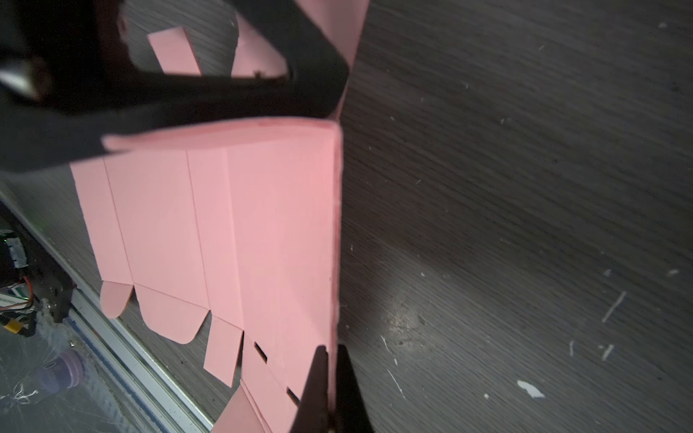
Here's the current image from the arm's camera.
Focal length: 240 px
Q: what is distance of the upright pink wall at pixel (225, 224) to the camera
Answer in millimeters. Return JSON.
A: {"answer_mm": 172}
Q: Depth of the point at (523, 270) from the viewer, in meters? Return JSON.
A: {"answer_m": 0.125}
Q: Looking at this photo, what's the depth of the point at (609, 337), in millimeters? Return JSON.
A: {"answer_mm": 117}
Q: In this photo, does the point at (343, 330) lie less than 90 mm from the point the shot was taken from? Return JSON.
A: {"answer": false}
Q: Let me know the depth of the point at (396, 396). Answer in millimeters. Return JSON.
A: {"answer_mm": 159}
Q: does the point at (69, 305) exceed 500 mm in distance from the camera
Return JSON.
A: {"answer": false}
